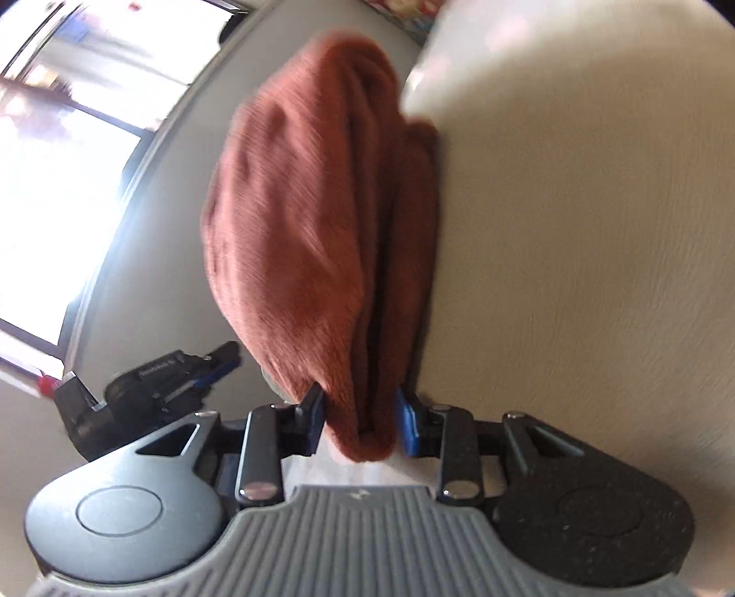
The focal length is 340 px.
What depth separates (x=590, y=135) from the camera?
0.118 meters

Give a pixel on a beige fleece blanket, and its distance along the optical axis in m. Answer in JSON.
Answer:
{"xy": [574, 276], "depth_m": 0.122}

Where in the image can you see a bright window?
(55,184)

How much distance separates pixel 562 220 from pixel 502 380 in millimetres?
77

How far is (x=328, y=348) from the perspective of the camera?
0.423 ft

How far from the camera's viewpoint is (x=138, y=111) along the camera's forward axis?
1.657 meters

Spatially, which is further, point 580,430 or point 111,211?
point 111,211

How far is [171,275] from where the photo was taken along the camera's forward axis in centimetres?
95.9

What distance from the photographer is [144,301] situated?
3.016 feet

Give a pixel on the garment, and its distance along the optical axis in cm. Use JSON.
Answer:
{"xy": [313, 221], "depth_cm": 13.0}

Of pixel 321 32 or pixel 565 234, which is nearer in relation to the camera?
pixel 565 234

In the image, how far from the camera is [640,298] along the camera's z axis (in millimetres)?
96

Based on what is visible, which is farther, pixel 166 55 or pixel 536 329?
pixel 166 55

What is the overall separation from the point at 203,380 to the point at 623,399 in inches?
12.23

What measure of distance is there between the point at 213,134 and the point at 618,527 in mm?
1252

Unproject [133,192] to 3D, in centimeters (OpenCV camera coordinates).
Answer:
(-72.3, -37.0, 86.2)

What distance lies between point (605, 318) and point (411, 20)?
1712mm

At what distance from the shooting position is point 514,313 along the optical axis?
0.476 ft

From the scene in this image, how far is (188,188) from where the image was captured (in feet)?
3.135

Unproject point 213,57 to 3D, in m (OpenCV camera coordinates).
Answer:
(-0.551, -0.935, 0.925)
